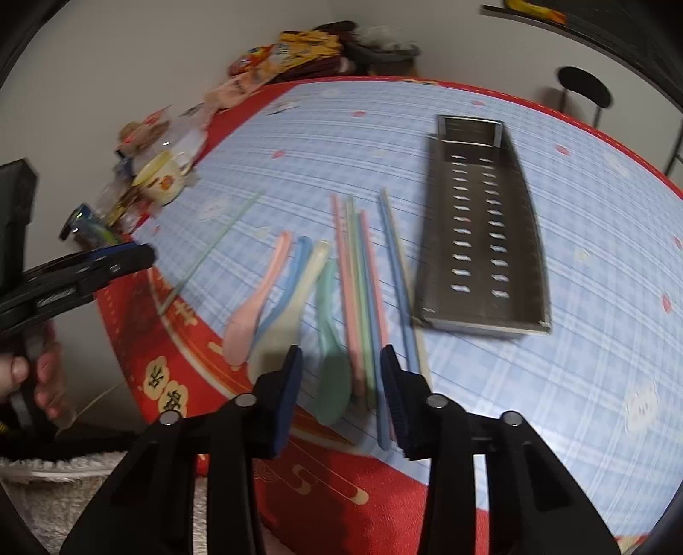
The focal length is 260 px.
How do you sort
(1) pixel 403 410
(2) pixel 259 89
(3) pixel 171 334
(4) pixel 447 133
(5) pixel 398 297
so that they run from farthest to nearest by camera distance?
1. (2) pixel 259 89
2. (4) pixel 447 133
3. (3) pixel 171 334
4. (5) pixel 398 297
5. (1) pixel 403 410

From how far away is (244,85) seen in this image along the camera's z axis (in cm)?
64.4

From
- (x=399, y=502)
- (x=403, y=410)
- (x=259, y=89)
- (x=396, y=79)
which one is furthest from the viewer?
(x=259, y=89)

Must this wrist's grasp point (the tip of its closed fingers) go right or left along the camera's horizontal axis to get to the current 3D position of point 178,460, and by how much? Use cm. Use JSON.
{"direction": "left", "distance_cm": 4.7}

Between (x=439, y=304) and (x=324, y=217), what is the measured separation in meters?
0.160

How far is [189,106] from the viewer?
25.00 inches

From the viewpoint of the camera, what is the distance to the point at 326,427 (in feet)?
0.609

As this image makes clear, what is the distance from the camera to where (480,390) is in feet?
0.550

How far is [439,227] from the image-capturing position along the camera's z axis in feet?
0.799

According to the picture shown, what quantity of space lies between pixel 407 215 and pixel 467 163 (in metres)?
0.122

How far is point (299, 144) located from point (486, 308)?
0.371 m

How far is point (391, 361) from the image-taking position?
0.101 meters

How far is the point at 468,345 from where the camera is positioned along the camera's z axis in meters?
0.187

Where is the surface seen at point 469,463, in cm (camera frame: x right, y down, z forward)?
(3.2, 4.4, 4.8)

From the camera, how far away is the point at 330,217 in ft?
0.947

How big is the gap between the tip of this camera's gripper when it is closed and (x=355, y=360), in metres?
0.078

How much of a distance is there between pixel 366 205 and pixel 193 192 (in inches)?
13.79

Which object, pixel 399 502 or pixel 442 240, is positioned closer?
pixel 399 502

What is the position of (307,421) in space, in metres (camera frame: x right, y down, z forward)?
(-0.026, 0.112, 0.191)

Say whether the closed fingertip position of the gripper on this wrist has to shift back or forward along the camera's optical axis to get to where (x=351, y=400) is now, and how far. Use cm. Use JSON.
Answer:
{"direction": "forward", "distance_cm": 6.2}

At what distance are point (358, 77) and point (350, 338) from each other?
64.7 cm

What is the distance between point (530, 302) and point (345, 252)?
176 millimetres

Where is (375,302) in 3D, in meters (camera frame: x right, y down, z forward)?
(0.030, 0.016, 0.223)

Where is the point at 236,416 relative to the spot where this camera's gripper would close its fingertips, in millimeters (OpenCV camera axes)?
(-33, 4, -60)

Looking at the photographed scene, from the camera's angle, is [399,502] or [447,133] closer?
[399,502]

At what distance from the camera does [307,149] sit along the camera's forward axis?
37.7cm

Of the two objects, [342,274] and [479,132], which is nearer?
[342,274]
